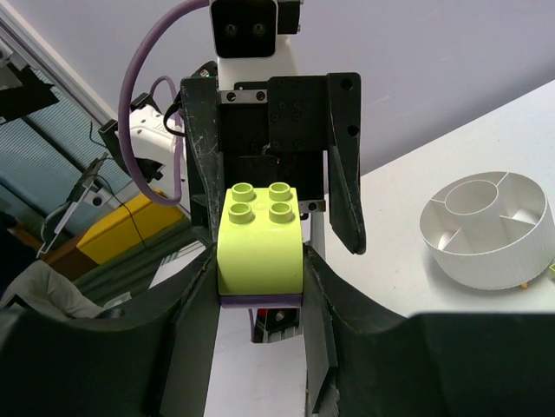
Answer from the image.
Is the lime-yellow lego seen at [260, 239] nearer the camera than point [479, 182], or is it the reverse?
lime-yellow lego seen at [260, 239]
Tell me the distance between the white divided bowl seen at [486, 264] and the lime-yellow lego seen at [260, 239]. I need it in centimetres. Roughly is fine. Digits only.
37
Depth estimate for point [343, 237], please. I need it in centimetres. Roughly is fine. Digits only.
19
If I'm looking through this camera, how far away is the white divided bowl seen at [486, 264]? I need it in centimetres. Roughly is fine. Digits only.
40
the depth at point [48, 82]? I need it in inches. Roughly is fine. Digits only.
35
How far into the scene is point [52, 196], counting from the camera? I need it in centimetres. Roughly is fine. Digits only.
360
